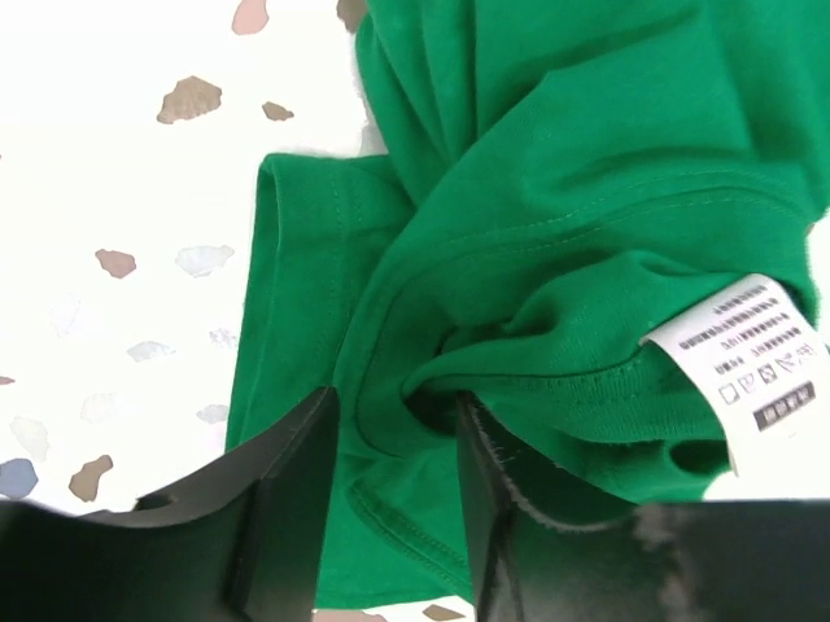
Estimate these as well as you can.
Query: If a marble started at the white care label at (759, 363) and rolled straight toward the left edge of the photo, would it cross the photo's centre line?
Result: yes
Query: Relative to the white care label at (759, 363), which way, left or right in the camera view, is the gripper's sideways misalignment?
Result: left
